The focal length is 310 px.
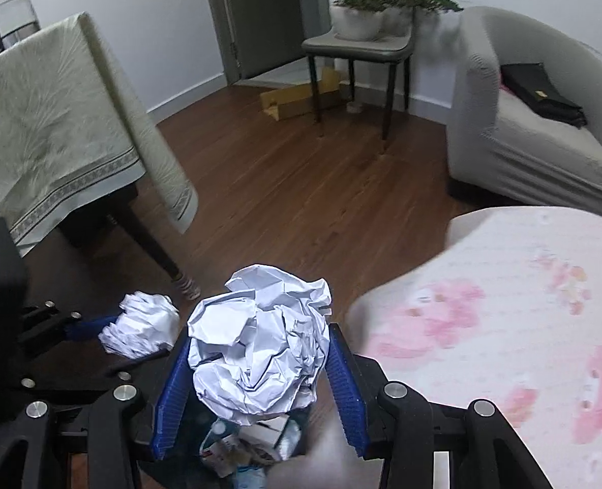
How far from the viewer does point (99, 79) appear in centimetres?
32.5

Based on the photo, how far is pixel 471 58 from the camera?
0.616 metres

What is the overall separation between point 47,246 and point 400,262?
1.349 meters

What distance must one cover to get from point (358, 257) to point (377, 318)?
0.705 m

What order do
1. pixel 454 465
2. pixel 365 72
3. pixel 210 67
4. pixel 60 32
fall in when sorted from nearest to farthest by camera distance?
pixel 454 465 < pixel 60 32 < pixel 365 72 < pixel 210 67

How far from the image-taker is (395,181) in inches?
43.00

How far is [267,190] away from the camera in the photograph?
110.2 cm

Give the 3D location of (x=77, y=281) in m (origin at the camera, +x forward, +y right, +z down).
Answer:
(0.865, -0.761, 0.126)

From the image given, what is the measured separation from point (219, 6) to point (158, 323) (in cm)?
222.7

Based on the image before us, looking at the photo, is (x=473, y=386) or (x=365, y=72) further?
(x=365, y=72)

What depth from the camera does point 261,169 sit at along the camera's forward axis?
119.5 cm

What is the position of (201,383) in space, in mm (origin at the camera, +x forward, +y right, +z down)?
(94, -32, 47)

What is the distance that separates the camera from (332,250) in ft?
2.915

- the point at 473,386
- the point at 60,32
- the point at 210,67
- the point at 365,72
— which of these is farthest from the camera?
the point at 210,67

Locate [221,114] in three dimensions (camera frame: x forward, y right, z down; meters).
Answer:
(1.643, -0.439, -0.753)

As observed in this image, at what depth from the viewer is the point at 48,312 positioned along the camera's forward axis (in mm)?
175

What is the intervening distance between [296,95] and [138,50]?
0.965 meters

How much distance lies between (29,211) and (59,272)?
768 millimetres

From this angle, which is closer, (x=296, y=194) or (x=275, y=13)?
(x=296, y=194)

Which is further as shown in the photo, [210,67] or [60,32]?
[210,67]

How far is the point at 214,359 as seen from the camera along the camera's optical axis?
0.323 feet

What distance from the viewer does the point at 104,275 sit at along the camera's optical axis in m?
0.876

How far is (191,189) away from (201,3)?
1832 mm
